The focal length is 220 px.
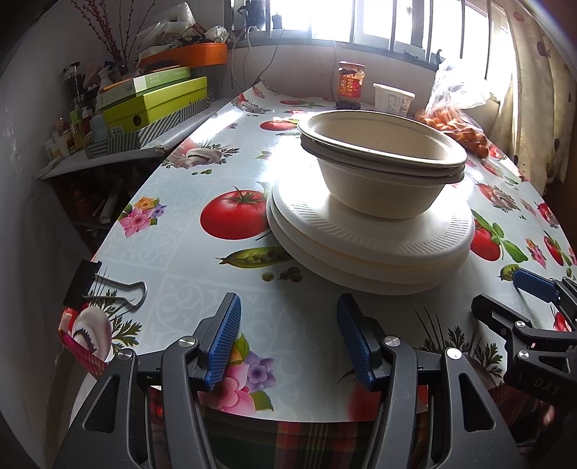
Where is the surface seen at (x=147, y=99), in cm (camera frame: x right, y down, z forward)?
(-27.7, -28.5, 30.7)

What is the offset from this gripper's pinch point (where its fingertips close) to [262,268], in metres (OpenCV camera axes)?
(-0.016, -0.017, 0.017)

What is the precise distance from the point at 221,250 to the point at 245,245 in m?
0.02

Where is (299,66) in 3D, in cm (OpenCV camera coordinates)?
(4.0, -57.9, 56.4)

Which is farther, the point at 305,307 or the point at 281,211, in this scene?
the point at 281,211

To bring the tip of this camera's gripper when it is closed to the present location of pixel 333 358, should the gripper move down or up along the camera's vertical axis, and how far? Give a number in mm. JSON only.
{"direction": "down", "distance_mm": 27}

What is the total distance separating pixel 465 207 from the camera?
144 millimetres

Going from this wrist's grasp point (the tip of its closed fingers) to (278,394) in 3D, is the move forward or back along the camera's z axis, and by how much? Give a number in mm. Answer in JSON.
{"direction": "back", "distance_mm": 40}

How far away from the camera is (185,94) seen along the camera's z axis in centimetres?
42.0

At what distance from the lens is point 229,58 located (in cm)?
54.9

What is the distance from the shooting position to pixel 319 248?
0.13 m

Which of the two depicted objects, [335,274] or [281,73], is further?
[281,73]

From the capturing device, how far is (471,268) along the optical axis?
0.465 feet

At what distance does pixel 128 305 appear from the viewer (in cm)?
12.1

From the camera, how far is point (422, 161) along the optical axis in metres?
0.09

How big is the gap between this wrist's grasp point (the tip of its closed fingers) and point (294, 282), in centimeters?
1.4

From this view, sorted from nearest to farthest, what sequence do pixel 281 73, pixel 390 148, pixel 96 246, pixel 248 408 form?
1. pixel 248 408
2. pixel 390 148
3. pixel 281 73
4. pixel 96 246

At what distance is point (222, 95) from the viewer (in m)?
0.66

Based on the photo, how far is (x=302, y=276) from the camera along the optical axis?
143 mm

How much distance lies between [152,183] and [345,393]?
26.7cm

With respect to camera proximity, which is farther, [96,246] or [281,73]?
[96,246]

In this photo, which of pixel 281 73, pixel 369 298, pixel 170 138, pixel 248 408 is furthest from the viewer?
pixel 281 73

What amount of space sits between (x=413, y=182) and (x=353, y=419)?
0.13 metres

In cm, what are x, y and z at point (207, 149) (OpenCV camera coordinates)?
(-11.4, -13.3, 28.6)

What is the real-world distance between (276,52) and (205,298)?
0.78 metres

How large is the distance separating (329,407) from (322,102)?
2.246ft

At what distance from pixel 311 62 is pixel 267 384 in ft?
2.66
